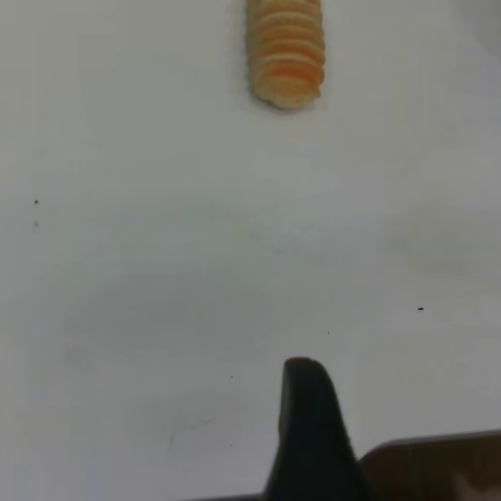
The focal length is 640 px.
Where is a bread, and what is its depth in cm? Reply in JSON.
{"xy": [285, 33], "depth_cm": 53.4}
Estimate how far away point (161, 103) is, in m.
0.553
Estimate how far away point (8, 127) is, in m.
0.541
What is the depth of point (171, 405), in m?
0.434
